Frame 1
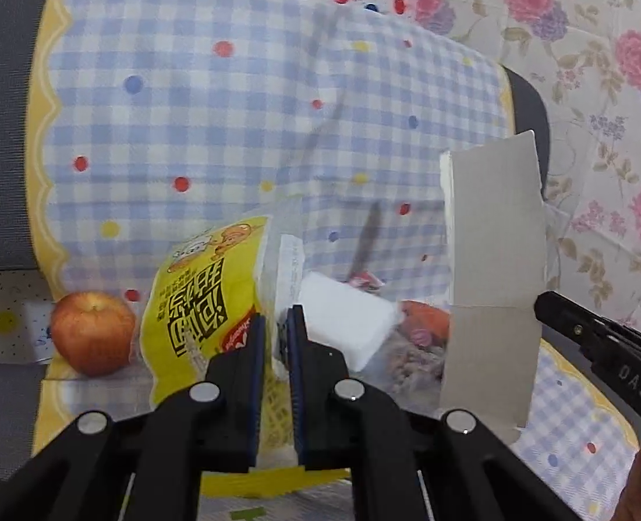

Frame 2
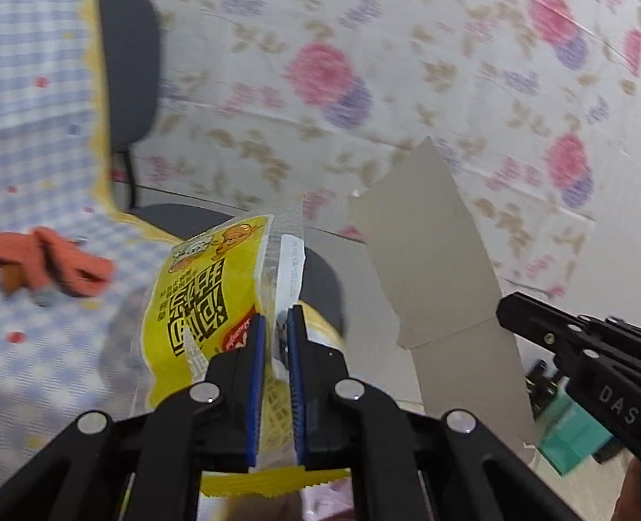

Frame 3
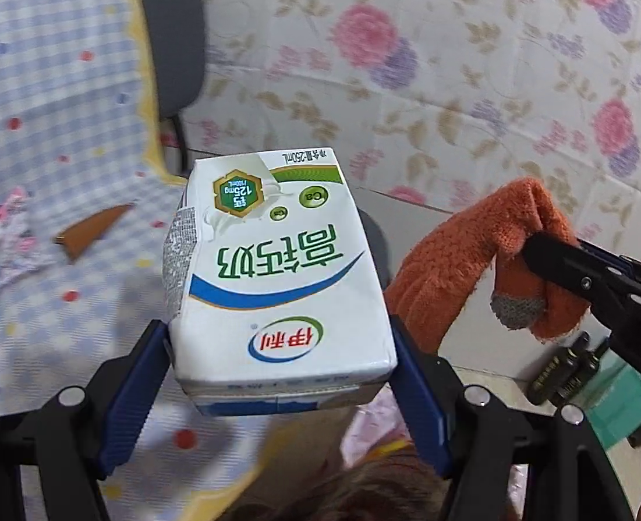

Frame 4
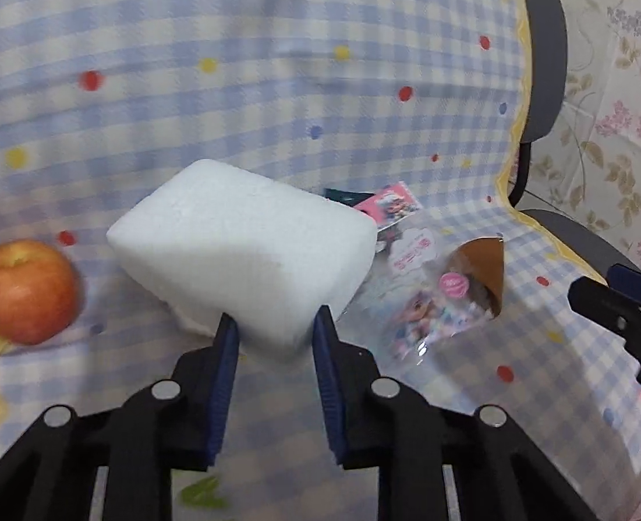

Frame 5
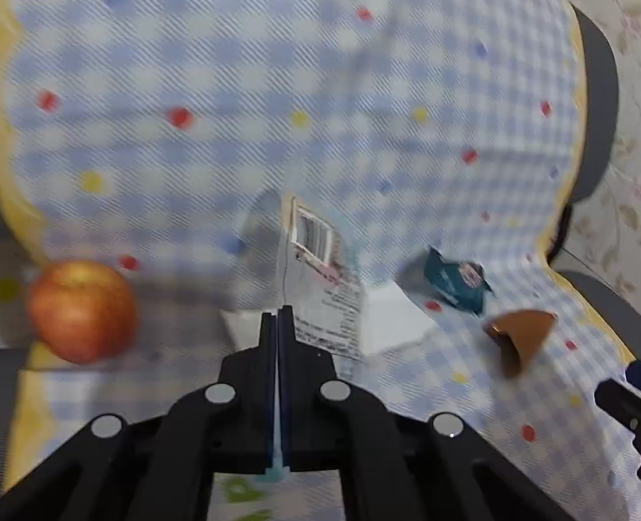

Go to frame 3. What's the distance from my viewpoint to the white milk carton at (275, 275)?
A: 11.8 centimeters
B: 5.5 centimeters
A: 11.8 centimeters
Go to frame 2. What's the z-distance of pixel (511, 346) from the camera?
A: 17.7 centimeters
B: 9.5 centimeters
A: 17.7 centimeters
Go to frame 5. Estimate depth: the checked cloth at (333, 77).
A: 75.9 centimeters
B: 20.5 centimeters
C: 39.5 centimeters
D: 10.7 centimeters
B: 20.5 centimeters
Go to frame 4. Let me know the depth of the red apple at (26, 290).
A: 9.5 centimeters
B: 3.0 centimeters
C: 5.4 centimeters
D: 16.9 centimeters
D: 16.9 centimeters
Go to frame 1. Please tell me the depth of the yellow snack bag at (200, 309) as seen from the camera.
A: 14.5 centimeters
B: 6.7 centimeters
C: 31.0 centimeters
A: 14.5 centimeters
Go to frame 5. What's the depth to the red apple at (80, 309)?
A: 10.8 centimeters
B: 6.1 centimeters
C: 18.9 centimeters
C: 18.9 centimeters
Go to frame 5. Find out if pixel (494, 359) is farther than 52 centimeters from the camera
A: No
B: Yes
A: No
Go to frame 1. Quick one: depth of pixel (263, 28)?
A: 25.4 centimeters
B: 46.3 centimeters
A: 25.4 centimeters
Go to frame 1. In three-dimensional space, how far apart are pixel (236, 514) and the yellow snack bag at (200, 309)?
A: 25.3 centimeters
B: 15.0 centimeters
B: 15.0 centimeters
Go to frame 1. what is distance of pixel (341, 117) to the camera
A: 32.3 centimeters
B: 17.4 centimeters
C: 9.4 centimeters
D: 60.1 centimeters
A: 32.3 centimeters
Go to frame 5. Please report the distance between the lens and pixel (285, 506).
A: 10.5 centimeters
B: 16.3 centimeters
B: 16.3 centimeters
